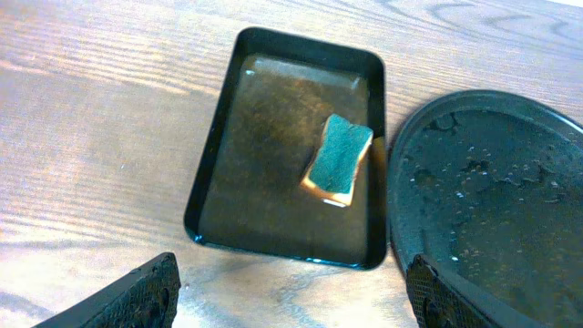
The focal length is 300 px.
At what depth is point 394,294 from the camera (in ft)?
0.958

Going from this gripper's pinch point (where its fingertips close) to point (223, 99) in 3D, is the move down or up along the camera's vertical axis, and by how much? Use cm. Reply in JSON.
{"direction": "up", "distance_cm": 10.6}

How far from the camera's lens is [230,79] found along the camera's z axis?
1.148 ft

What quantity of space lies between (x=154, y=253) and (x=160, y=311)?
21.3 cm

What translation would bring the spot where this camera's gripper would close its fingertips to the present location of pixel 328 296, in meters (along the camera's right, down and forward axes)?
(0.034, 0.092, 0.187)

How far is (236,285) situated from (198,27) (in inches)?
13.12

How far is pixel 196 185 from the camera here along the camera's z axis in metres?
0.283

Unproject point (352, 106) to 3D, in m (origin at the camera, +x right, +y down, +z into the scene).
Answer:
(0.076, -0.075, 0.380)

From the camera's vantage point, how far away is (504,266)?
0.319 m

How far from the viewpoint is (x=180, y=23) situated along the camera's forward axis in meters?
0.399

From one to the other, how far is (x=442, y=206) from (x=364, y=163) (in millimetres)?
101

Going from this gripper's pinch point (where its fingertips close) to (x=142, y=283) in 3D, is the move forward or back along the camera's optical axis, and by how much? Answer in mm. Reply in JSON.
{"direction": "back", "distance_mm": 19}

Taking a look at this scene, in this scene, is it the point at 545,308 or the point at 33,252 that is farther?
the point at 545,308

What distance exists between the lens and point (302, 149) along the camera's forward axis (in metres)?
0.342

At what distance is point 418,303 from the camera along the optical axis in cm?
8.9

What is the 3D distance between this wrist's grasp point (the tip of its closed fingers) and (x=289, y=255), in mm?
201

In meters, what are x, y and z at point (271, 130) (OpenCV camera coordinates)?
(-0.027, -0.040, 0.347)

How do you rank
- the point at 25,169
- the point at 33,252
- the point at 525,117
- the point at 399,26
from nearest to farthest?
1. the point at 33,252
2. the point at 25,169
3. the point at 525,117
4. the point at 399,26

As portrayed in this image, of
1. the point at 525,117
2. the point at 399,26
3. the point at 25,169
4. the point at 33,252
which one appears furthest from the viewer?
the point at 399,26

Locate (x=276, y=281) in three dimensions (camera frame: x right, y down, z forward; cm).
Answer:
(-1.7, 11.1, 28.1)

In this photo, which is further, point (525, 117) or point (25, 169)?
point (525, 117)

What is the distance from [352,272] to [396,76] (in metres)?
0.277

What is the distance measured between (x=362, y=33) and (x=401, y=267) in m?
0.336

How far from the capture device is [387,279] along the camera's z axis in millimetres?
297

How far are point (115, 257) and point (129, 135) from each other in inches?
5.05

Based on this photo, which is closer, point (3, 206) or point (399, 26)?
point (3, 206)

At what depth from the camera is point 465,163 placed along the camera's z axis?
36.9cm
